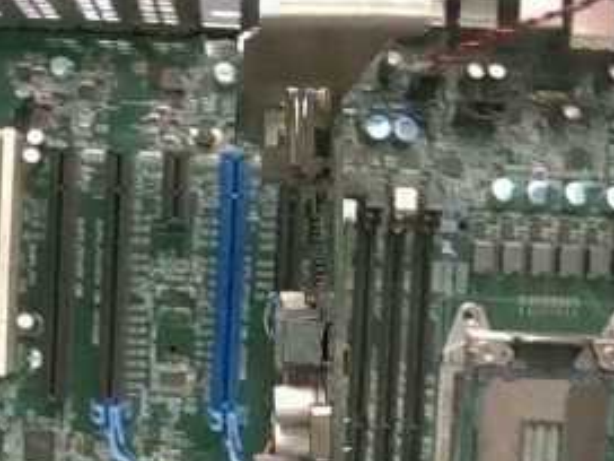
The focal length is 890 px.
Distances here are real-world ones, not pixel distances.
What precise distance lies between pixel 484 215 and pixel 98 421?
15.6 cm

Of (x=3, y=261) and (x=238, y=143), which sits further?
(x=238, y=143)

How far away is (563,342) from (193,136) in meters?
0.151

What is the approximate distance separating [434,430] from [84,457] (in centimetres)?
12.7

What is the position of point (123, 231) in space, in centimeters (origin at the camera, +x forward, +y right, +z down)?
(31.4, -6.6, 0.1)

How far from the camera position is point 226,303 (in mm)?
311

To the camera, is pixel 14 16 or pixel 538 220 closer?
pixel 14 16

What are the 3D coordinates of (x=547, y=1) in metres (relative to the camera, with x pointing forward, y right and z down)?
(0.307, 0.078, -0.075)

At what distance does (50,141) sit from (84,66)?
0.029 m

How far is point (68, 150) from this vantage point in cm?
31.1

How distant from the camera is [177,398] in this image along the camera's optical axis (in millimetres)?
315

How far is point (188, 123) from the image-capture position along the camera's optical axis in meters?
0.323

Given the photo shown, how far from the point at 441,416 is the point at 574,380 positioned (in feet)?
0.164

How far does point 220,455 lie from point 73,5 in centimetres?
16.2

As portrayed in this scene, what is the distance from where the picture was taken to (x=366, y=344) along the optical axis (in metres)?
0.320

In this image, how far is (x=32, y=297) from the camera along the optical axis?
0.312 metres

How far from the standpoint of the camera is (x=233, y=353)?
0.310 metres

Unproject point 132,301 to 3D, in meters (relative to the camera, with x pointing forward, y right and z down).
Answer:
(0.316, -0.063, 0.026)

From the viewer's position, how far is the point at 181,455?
313 millimetres

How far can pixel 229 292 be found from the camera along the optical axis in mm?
312
